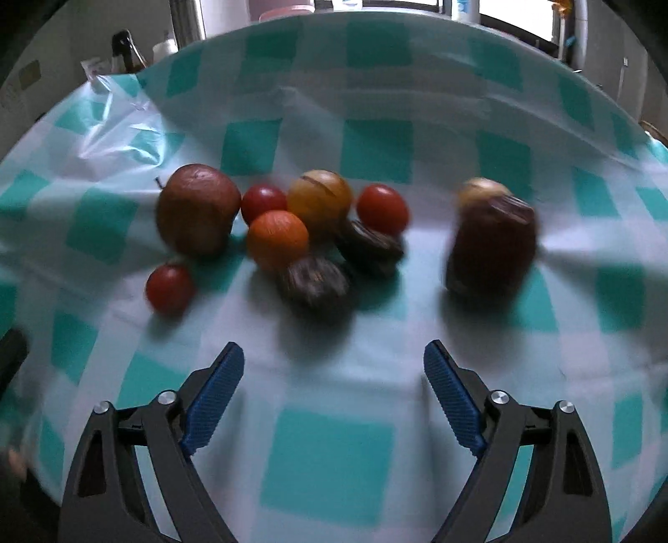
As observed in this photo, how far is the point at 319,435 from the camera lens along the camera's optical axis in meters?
0.106

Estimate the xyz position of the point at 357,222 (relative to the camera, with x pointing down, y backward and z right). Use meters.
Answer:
(-0.031, -0.148, 0.013)

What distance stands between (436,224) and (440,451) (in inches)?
5.96

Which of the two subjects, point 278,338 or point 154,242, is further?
point 154,242

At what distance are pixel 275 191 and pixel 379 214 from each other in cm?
7.5

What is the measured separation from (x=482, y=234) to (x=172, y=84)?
353mm

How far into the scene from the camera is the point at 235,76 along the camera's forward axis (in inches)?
7.41

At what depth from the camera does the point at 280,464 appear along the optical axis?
97 millimetres

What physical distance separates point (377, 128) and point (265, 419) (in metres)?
0.216

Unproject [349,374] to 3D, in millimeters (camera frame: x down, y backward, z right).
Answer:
(50, -124, 7)

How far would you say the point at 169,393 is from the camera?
0.066 m

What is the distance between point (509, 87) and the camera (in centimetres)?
14.5

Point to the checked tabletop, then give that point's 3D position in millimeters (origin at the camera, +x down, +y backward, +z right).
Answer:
(329,459), at (86, -98, -3)

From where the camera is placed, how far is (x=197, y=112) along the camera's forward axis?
20.2 cm

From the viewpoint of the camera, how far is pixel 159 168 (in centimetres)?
18.5

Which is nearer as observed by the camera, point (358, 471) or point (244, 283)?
point (358, 471)

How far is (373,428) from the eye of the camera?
10.7 cm

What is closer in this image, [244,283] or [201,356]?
[201,356]
